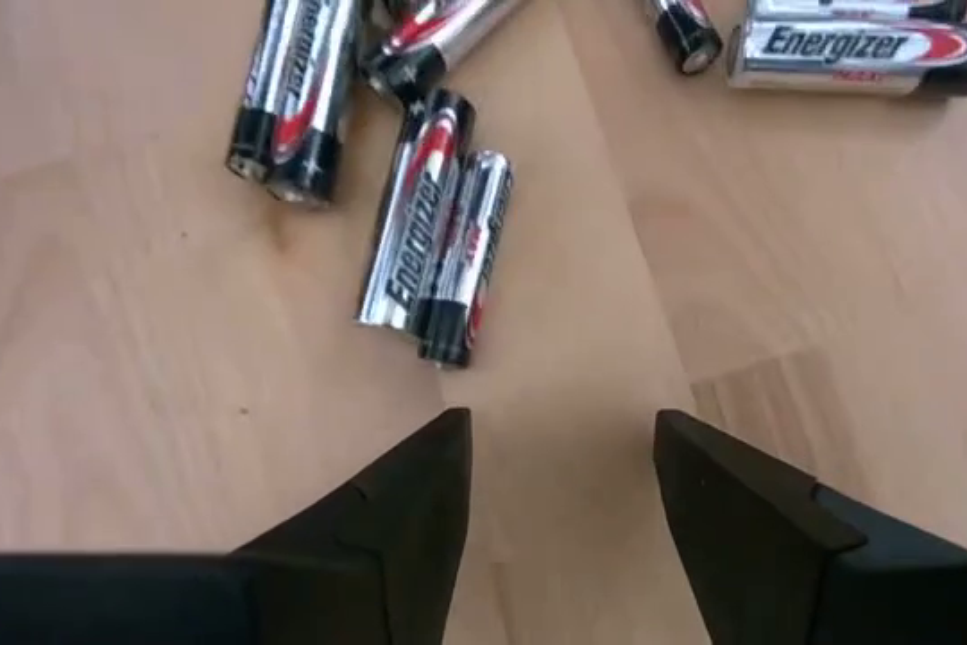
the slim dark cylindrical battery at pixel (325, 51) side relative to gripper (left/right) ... left
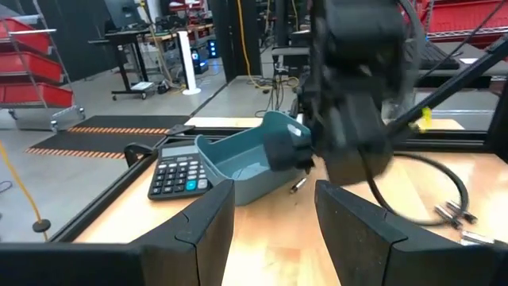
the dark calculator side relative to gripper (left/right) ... left
